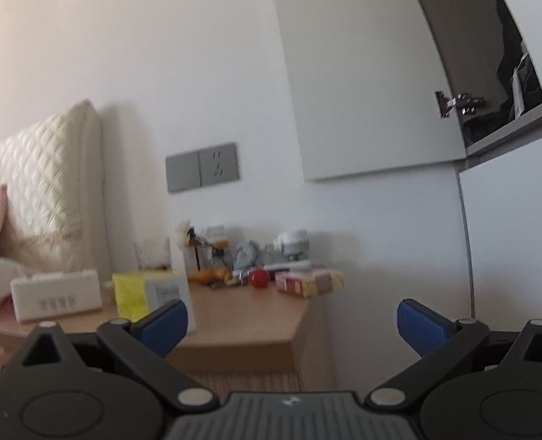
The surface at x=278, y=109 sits 70.5 centimeters from the camera.
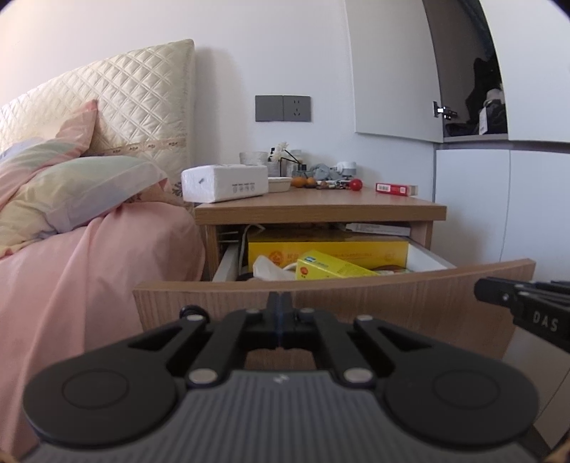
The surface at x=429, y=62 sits 70.8 centimeters from the camera.
